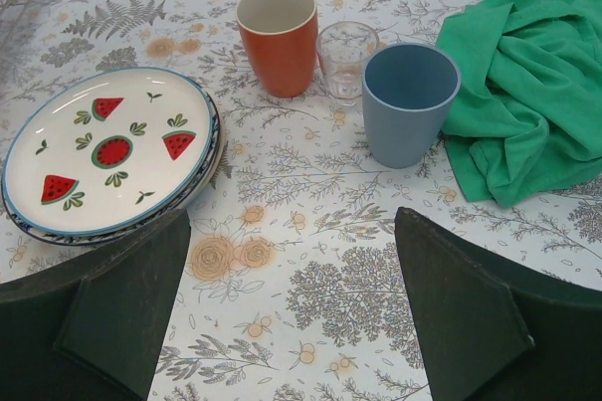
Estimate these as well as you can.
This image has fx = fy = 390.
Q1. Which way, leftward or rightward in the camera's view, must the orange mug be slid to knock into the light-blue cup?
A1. rightward

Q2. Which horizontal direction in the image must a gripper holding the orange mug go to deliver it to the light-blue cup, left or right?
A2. right

